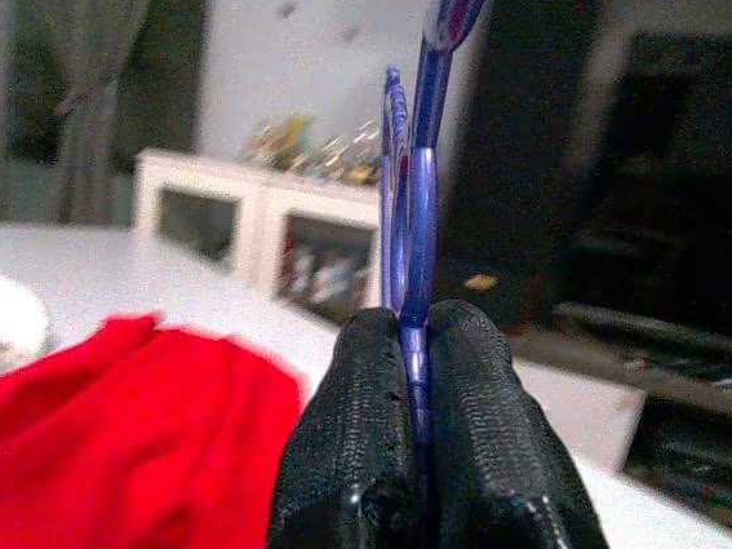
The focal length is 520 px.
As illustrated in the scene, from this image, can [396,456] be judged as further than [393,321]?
No

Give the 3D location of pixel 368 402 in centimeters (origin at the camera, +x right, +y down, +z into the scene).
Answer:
(0.0, 1.6, 6.5)

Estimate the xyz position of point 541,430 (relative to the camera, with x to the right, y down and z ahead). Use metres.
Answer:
(0.021, 0.018, 0.062)

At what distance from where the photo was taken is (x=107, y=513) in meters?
0.30

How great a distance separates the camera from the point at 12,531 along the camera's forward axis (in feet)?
0.91

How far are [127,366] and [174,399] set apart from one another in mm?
53

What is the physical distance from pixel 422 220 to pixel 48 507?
31.6 centimetres

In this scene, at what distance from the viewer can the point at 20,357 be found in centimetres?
52.6

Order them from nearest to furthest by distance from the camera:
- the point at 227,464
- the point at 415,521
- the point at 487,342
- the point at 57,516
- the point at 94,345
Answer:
the point at 415,521
the point at 487,342
the point at 57,516
the point at 227,464
the point at 94,345

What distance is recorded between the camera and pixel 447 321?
88mm

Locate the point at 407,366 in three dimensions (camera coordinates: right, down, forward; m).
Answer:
(0.007, 0.015, 0.084)

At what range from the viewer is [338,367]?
75mm

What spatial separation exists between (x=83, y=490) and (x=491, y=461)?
0.33 m

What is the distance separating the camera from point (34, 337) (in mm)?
553

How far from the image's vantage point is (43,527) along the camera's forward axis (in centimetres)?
28.2

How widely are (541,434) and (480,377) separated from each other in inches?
0.44

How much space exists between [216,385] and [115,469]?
4.87 inches

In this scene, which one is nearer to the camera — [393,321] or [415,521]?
[415,521]

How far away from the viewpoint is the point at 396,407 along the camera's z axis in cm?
6.6

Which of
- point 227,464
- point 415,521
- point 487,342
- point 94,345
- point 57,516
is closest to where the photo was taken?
point 415,521

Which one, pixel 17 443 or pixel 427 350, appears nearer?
pixel 427 350

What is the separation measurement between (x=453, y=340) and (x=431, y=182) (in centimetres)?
2.6

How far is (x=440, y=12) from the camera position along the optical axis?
72 millimetres
